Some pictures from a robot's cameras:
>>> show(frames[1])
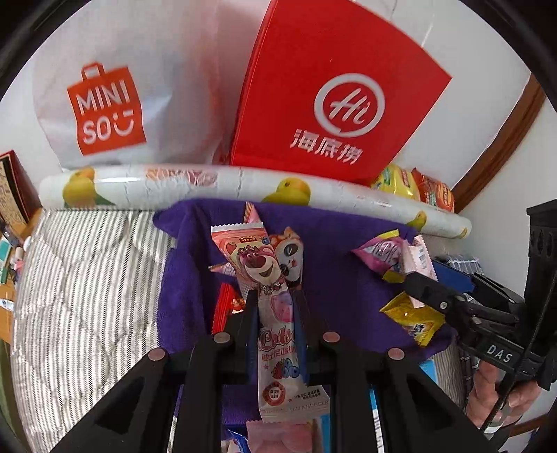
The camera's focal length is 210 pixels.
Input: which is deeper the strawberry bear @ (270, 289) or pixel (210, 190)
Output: pixel (210, 190)
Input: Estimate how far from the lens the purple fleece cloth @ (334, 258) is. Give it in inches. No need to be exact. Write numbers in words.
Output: ten inches
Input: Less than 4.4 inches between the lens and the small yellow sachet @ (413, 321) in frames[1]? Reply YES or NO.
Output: NO
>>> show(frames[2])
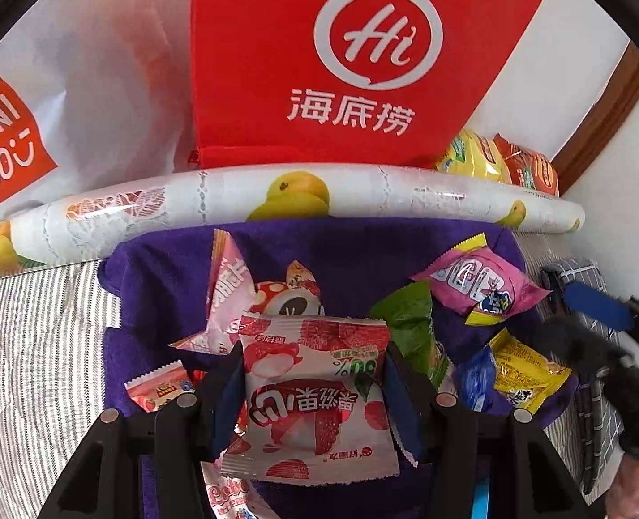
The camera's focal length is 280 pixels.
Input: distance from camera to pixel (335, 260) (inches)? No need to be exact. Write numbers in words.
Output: eight inches
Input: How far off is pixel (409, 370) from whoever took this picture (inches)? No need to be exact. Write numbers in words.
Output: four inches
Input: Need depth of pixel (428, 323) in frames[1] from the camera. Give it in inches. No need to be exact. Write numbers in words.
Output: eight inches
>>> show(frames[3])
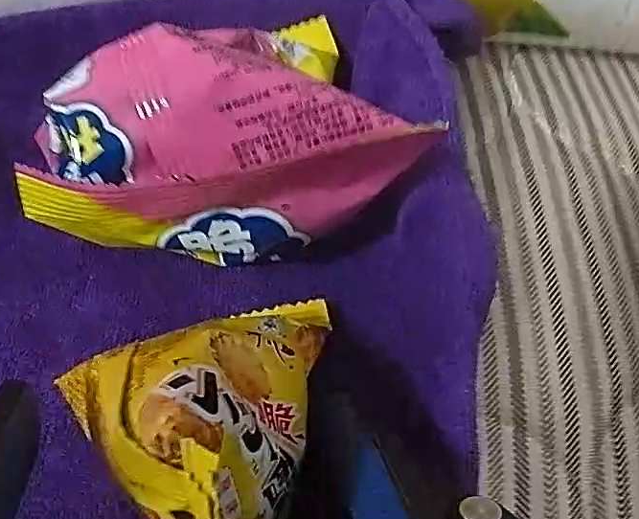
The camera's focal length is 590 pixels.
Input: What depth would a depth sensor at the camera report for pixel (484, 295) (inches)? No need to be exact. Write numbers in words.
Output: five inches
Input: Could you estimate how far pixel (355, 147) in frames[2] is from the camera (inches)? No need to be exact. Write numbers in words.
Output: eight inches
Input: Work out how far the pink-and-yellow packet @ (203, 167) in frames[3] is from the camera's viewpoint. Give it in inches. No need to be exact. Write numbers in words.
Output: five inches
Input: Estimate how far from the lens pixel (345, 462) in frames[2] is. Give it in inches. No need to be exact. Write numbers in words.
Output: three inches
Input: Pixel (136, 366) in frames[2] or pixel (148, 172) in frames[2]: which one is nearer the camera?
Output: pixel (136, 366) in frames[2]
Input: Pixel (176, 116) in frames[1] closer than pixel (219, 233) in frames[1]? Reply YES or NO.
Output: NO
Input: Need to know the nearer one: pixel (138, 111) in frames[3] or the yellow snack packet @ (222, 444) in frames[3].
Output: the yellow snack packet @ (222, 444) in frames[3]
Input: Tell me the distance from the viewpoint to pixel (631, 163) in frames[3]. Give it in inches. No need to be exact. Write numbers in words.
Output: eight inches
